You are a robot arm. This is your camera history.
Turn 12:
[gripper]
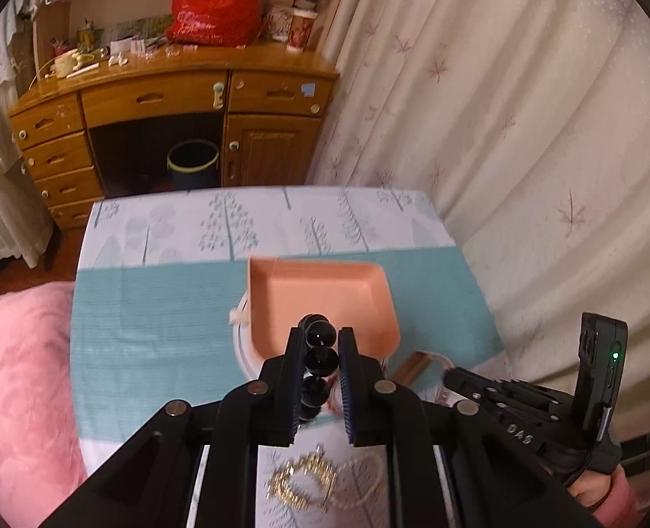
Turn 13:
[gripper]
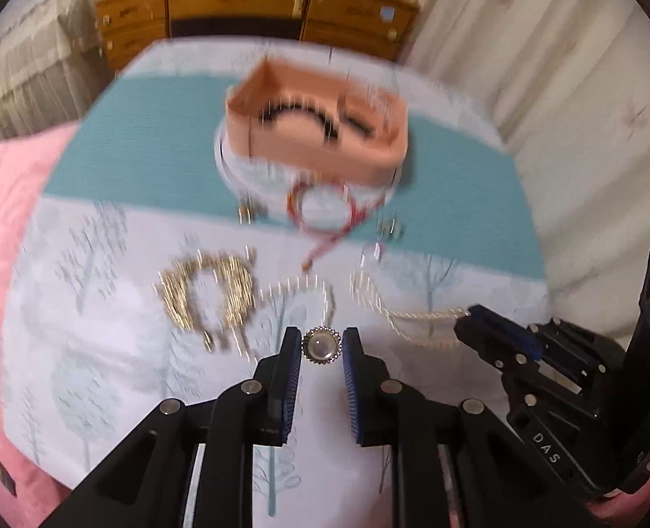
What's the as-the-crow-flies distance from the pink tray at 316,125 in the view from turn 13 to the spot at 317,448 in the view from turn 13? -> 31.9 cm.
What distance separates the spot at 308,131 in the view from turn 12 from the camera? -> 92.9 cm.
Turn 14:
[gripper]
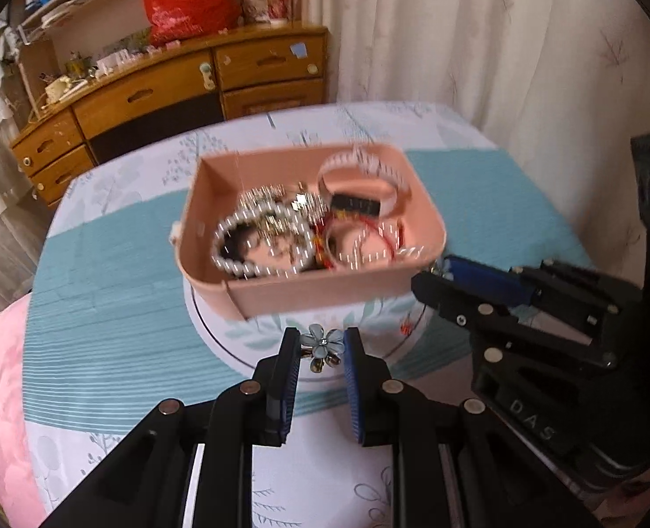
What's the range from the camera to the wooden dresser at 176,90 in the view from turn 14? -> 62.1 cm.
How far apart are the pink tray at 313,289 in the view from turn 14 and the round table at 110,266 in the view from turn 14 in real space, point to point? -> 20.5 cm.
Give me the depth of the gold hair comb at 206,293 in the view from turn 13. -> 19.8 cm.
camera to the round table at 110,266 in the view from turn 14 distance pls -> 20.2 cm.
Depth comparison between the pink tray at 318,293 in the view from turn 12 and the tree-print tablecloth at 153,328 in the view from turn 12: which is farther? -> The pink tray.
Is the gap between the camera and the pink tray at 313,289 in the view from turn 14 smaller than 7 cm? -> Nope.
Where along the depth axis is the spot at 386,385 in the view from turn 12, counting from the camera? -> 7.7 cm.
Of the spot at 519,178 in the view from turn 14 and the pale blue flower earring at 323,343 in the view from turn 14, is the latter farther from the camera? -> Nope.
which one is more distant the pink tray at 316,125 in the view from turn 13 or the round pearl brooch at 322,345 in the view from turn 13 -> The pink tray.
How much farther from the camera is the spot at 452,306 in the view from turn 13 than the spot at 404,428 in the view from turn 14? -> 17.8 cm.
